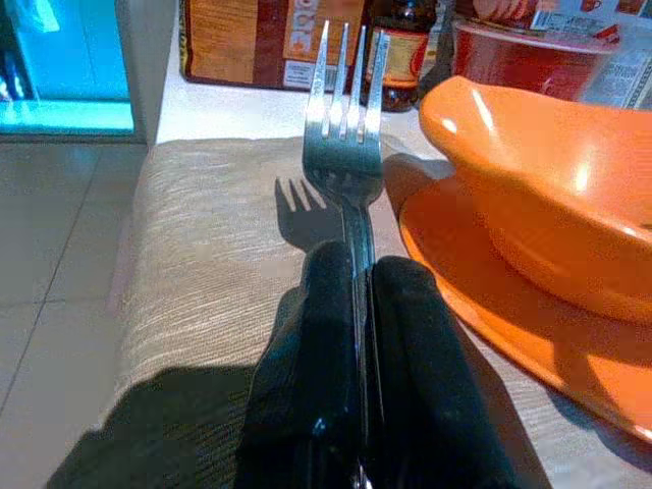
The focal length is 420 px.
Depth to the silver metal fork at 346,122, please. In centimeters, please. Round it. 15 centimeters
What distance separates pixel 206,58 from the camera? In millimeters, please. 380 millimeters
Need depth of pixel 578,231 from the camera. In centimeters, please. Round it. 12 centimeters
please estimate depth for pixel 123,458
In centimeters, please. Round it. 11 centimeters
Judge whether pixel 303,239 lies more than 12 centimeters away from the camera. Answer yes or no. yes
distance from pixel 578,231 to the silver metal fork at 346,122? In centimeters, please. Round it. 8 centimeters
